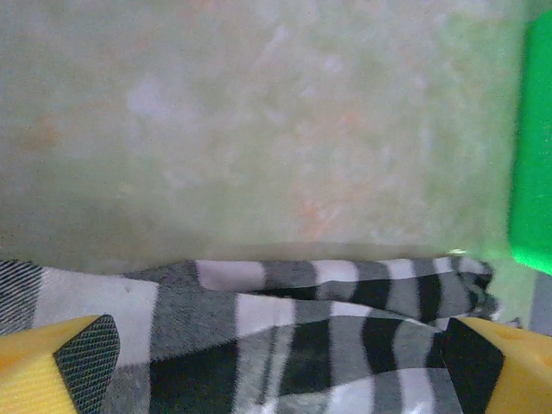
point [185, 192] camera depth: 161 mm
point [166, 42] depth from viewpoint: 148 mm
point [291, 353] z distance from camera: 172 mm
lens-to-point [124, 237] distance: 146 mm
